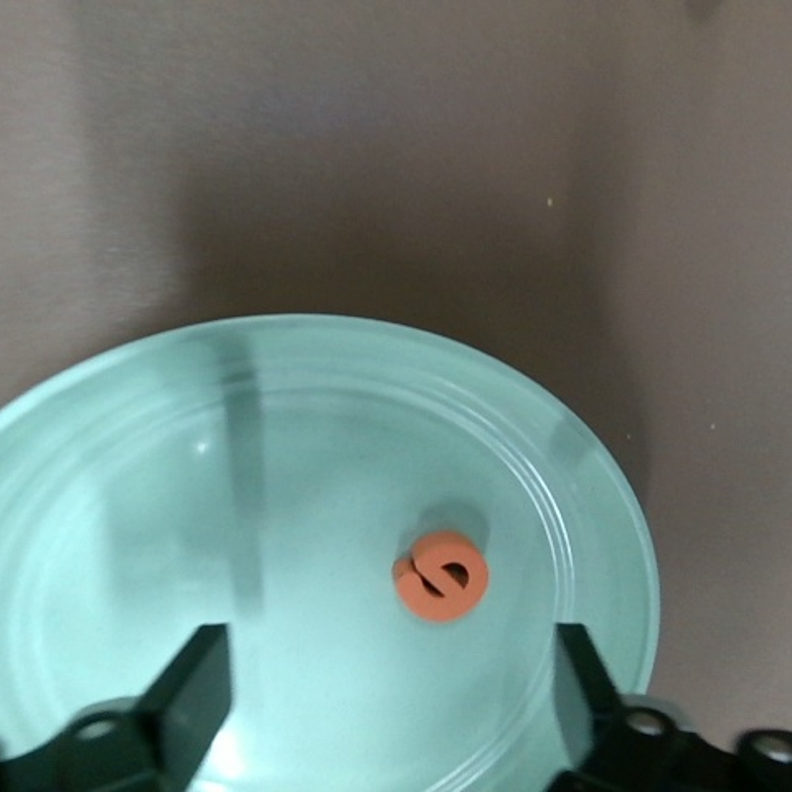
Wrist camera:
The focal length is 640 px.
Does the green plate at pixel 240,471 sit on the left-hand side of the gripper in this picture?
Yes

